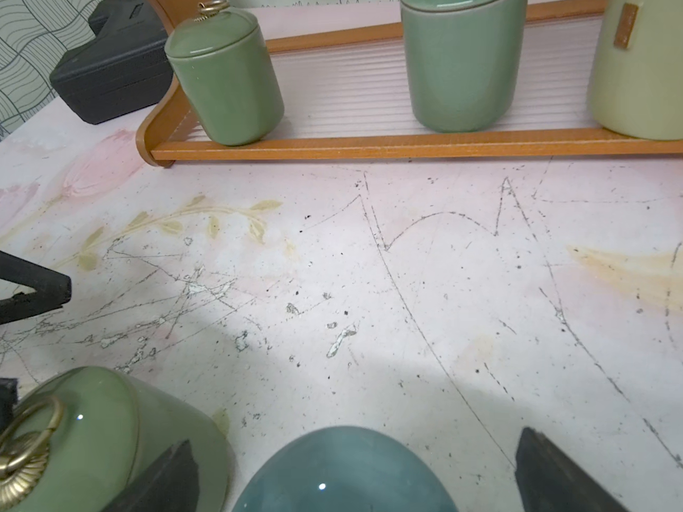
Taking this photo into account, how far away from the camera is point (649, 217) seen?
0.679 ft

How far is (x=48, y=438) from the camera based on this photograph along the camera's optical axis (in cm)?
13.0

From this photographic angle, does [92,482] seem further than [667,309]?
No

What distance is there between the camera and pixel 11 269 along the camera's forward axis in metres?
0.195

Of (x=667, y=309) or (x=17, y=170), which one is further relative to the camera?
(x=17, y=170)

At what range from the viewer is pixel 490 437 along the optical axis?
0.169 meters

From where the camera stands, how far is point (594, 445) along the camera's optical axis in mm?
156

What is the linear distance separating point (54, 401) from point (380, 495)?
0.127 meters

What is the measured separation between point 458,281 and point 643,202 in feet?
0.406

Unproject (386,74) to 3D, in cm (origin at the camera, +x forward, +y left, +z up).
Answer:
(35.2, -4.5, 16.8)

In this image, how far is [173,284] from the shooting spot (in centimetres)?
27.9

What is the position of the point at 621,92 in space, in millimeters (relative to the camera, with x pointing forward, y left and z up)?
(202, -165, 89)

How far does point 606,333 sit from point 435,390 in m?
0.092

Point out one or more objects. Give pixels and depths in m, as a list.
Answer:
- blue canister [346,493]: 0.098 m

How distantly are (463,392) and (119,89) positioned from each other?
1.588 ft

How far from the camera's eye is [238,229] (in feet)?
0.964

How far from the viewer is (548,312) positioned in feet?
0.633

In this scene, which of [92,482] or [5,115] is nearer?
[92,482]
